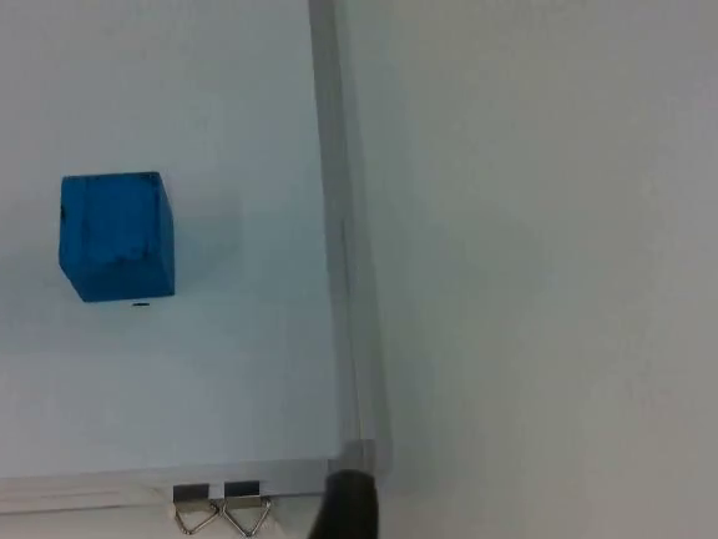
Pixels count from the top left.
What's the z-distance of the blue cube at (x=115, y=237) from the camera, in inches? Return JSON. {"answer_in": 14.3}
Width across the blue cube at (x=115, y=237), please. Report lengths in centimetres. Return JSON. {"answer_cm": 5.9}
